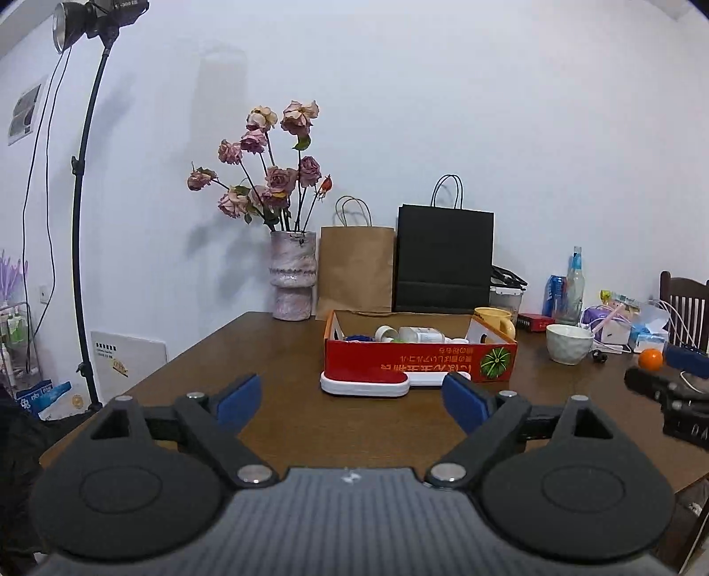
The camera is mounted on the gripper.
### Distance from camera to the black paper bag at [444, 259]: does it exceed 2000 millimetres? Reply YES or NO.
NO.

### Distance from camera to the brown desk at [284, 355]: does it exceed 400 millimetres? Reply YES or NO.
YES.

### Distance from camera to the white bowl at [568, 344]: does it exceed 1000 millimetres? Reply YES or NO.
NO.

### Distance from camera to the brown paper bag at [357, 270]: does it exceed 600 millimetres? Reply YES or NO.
YES.

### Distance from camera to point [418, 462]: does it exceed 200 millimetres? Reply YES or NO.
YES.

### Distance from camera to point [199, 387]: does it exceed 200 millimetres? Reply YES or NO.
YES.

